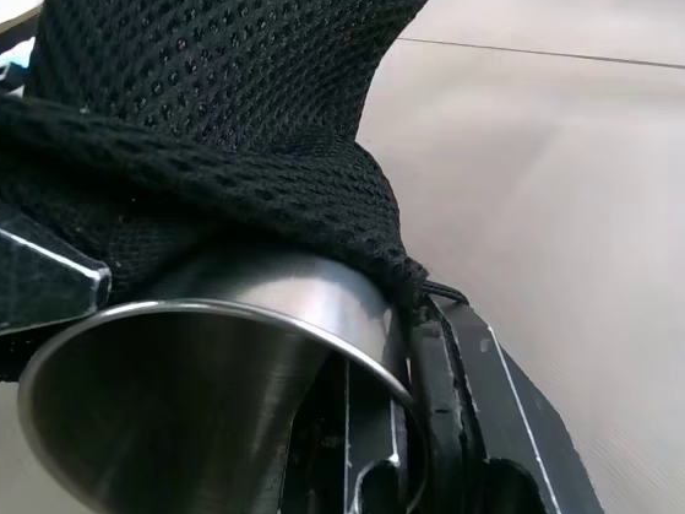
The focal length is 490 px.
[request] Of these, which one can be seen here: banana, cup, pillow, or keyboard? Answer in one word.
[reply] Cup
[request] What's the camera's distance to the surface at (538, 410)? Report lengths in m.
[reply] 0.061 meters
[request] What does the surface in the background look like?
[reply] Plain, pale and beige-grey
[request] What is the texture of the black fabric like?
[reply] Mesh with small holes
